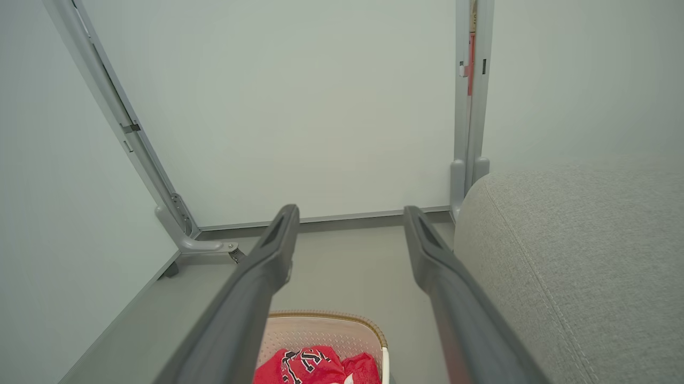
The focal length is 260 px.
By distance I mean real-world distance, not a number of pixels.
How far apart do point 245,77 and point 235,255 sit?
0.55 metres

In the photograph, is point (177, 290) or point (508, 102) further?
point (177, 290)

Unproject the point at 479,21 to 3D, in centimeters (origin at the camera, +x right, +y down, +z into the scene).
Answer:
(31.9, -39.6, 59.0)

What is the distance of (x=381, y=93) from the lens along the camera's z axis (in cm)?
69.3

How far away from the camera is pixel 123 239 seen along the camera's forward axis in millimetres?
703

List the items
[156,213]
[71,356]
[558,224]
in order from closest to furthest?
[558,224] < [71,356] < [156,213]

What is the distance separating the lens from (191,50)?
692 mm

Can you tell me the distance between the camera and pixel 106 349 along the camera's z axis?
68.8 cm

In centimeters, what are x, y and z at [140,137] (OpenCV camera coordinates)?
(-63.9, -17.3, 82.0)

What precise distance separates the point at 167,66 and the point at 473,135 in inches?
34.39

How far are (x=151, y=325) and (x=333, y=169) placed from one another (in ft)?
2.29

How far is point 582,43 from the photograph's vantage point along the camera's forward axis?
57.8 cm

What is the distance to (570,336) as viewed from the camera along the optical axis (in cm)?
22.0

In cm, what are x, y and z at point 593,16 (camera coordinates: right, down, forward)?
(56.7, -39.5, 54.9)

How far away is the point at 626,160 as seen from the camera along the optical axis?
0.38m

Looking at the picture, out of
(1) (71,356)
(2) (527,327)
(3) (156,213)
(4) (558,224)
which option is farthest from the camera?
(3) (156,213)

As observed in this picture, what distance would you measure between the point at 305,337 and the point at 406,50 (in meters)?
0.69

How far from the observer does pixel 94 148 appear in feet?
2.11

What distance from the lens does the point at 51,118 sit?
55.8 cm

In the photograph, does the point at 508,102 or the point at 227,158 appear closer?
the point at 508,102

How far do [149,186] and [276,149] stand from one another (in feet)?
1.33

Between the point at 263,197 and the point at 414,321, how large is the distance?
1.959 feet
